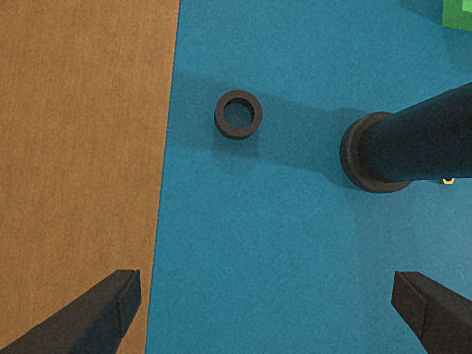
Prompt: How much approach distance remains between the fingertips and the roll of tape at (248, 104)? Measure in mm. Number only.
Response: 252

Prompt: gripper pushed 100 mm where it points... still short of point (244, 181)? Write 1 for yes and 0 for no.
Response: 1

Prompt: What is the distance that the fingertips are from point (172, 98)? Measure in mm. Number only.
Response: 272

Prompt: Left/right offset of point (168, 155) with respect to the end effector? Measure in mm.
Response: left 81

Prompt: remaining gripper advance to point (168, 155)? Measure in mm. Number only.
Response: 234

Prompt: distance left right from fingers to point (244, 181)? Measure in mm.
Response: left 3

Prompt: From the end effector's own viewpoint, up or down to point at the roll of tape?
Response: up

